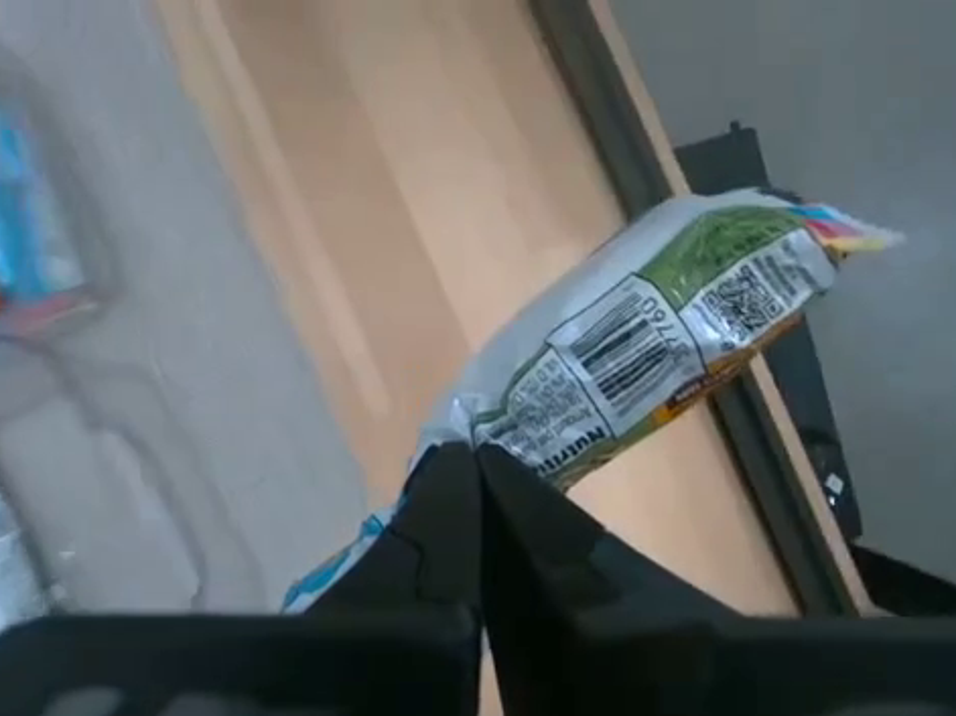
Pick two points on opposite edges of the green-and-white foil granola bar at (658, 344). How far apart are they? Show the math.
True size ~ 3.1 cm
Edge pixels: (589, 257), (697, 394)
Size in the image = sqrt((697 - 589)**2 + (394 - 257)**2) = 174 px
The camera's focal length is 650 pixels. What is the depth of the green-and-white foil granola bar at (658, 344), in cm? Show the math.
Distance = focal length * true size / size in the image = 650 * 3.1 / 174 = 11.6 cm
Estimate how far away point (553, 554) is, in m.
0.066
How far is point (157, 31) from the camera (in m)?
0.325
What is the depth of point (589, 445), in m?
0.106
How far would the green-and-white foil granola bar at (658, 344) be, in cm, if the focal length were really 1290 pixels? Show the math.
Distance = focal length * true size / size in the image = 1290 * 3.1 / 174 = 23.0 cm
